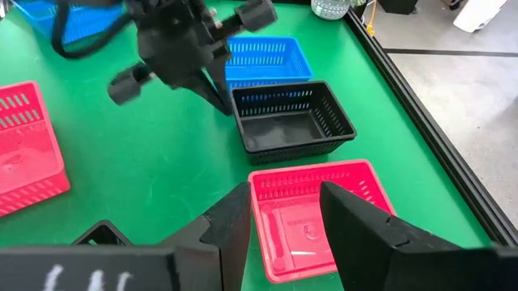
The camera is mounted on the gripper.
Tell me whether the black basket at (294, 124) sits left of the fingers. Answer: No
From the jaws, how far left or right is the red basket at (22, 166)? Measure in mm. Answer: 296 left
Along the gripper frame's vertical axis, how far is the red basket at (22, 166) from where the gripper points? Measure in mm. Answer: 75 down
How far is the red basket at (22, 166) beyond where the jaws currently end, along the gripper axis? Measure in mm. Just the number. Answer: 187
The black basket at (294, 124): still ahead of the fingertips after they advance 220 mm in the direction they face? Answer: Yes
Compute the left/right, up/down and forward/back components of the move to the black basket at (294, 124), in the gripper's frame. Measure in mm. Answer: 42 right, 53 down, 302 forward
